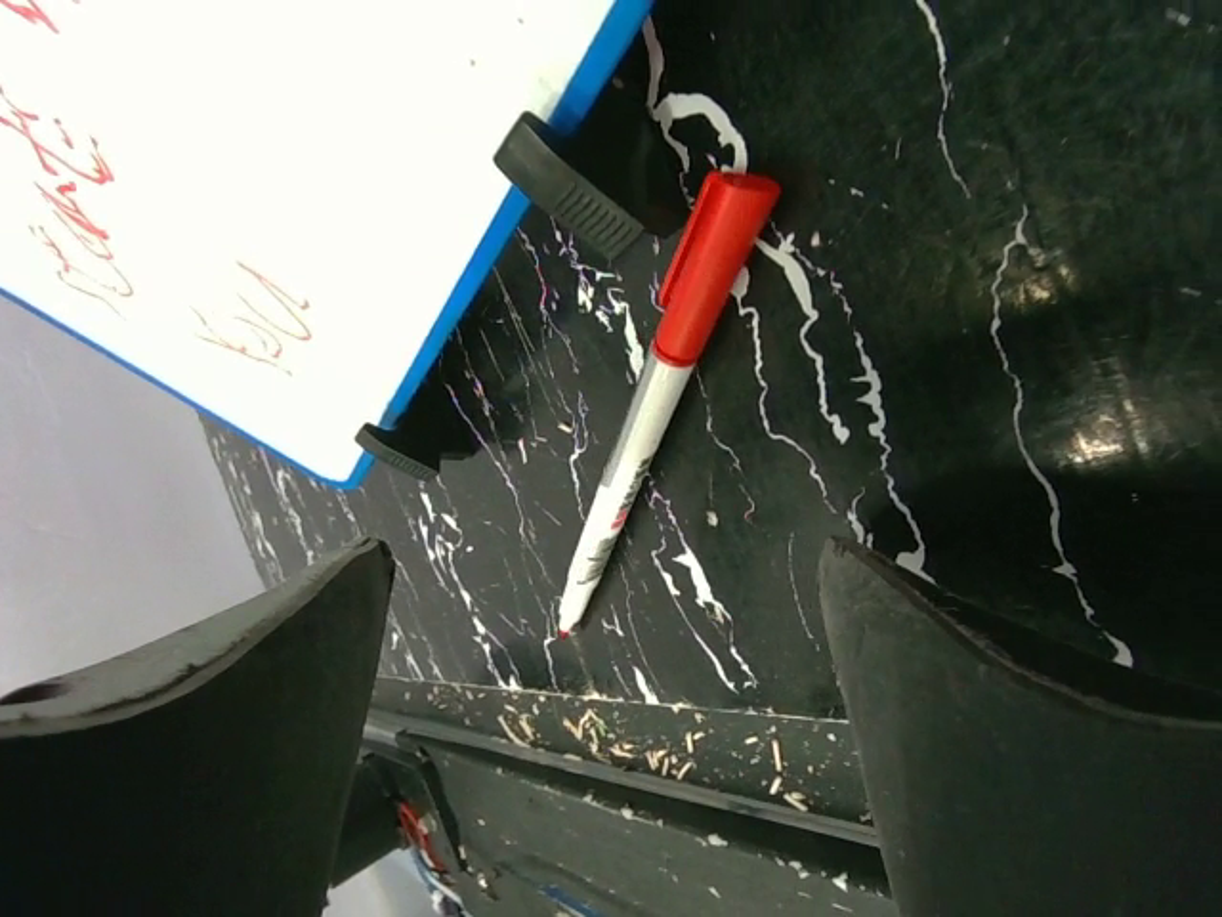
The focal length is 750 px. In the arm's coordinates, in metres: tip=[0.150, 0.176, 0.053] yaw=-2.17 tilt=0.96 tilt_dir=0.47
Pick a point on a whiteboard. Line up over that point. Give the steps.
Whiteboard: at (256, 201)
Spot straight below the gripper: (758, 497)
Gap right in the image ≈ -0.127 m
Gap up in the image ≈ 0.058 m
Image right, in the arm's axes = (cos(yaw), sin(yaw)) = (cos(-2.17), sin(-2.17)) = (-0.564, -0.826)
Image up, in the arm's axes = (-sin(yaw), cos(yaw)) = (0.826, -0.564)
Move = gap right × image right + gap up × image up = -0.127 × (-0.564, -0.826) + 0.058 × (0.826, -0.564) = (0.120, 0.072) m
New position = tip + move = (0.150, 0.176) + (0.120, 0.072) = (0.270, 0.248) m
Length of the move = √(0.120² + 0.072²) = 0.140 m
Lined up already (within 0.02 m)? 0.140 ≥ 0.02, so no
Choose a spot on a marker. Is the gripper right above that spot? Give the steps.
Marker: at (732, 209)
Spot straight below the gripper: (758, 497)
Gap right in the image ≈ -0.003 m
Gap up in the image ≈ 0.065 m
Image right, in the arm's axes = (cos(yaw), sin(yaw)) = (cos(-2.17), sin(-2.17)) = (-0.564, -0.826)
Image up, in the arm's axes = (-sin(yaw), cos(yaw)) = (0.826, -0.564)
Move = gap right × image right + gap up × image up = -0.003 × (-0.564, -0.826) + 0.065 × (0.826, -0.564) = (0.055, -0.034) m
New position = tip + move = (0.150, 0.176) + (0.055, -0.034) = (0.205, 0.142) m
Length of the move = √(0.055² + (-0.034)²) = 0.065 m
Lined up (within 0.02 m)? 0.065 ≥ 0.02, so no
